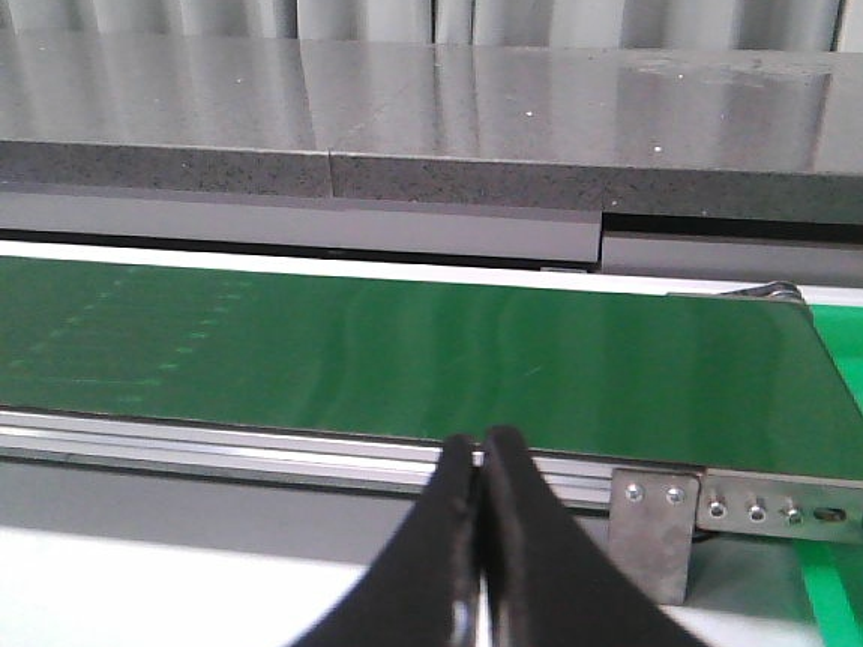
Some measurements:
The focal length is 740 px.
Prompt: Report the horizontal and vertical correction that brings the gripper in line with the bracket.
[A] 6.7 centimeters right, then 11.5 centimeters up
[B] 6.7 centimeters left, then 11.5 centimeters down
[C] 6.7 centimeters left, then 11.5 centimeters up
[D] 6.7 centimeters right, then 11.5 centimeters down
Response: D

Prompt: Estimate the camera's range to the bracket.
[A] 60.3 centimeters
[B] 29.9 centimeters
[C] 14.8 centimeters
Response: B

